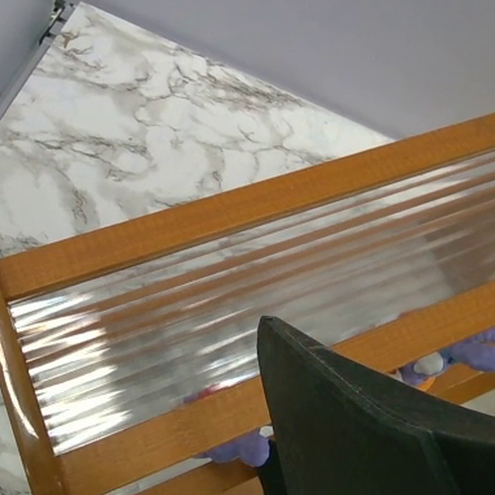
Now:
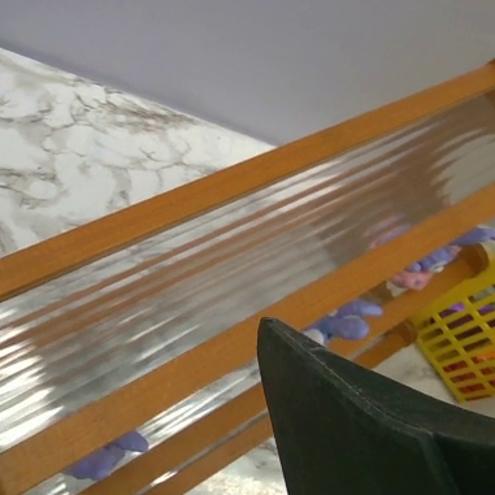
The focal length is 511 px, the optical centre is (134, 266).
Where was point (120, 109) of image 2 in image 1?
[220, 84]
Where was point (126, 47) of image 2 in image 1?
[236, 16]
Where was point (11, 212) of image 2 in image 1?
[96, 183]
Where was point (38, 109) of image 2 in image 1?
[134, 77]
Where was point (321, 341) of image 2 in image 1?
[440, 365]
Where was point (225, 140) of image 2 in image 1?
[332, 126]
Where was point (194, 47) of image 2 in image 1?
[312, 19]
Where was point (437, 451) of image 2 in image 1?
on the gripper
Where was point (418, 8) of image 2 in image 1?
out of view
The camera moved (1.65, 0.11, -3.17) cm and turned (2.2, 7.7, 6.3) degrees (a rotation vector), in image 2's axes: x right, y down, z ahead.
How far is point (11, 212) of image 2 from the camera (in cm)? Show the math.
In image 1: (96, 183)
Lens distortion: small
Without the rotation = (96, 183) rotated by (-2.2, -7.7, -6.3) degrees = (18, 210)
Shift in x = 18 - 11 = 7 px, too small to triangulate
Depth by eye ≈ 59.2 cm
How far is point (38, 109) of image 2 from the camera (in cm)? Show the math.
In image 1: (134, 77)
Lens distortion: small
Without the rotation = (134, 77) rotated by (-2.2, -7.7, -6.3) degrees = (46, 102)
Shift in x = 46 - 38 = 8 px, too small to triangulate
Depth by eye ≈ 65.4 cm
